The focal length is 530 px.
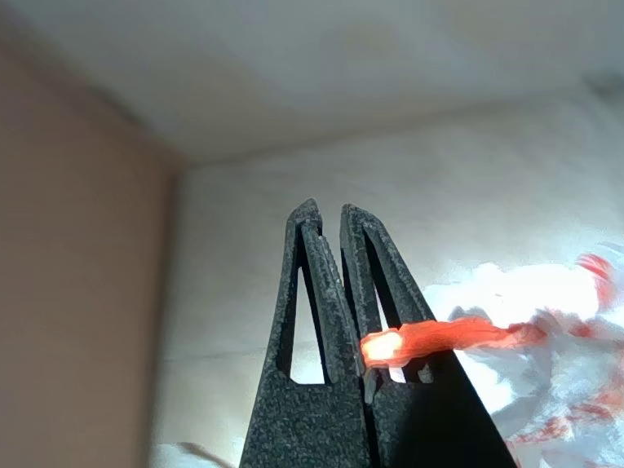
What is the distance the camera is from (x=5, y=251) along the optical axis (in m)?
0.86

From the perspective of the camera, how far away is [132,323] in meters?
1.11

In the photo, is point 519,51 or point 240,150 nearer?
point 519,51

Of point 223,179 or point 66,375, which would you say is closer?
point 66,375

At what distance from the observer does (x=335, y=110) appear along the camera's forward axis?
1.08 metres

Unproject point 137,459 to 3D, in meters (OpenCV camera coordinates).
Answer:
(-0.357, 0.459, 1.044)

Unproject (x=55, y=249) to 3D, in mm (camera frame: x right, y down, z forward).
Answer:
(-482, 30, 961)

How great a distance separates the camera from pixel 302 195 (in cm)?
113.5

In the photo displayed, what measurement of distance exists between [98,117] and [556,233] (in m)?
0.95

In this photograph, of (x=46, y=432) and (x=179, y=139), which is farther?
(x=179, y=139)

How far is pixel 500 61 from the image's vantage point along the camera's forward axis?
92.5cm

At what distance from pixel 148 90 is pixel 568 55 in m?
0.79

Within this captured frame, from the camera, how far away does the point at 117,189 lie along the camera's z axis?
115.8 cm

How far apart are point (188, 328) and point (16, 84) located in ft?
1.96

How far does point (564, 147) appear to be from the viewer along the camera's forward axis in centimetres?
95.0

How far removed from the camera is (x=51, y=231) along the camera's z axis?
3.156 ft

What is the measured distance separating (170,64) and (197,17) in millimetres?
140

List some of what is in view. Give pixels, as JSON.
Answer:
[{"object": "bag", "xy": [589, 371]}]
